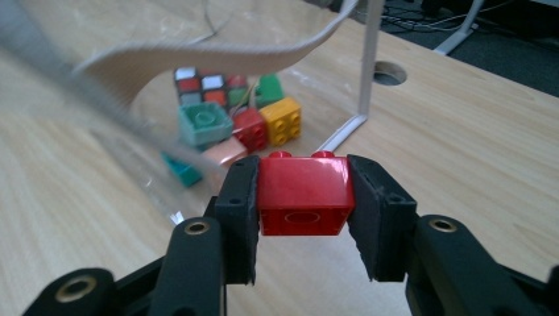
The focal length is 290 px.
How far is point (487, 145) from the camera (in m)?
0.264
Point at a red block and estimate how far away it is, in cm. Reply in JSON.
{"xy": [305, 202], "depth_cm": 9.0}
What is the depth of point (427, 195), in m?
0.230
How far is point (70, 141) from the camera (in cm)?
26.6
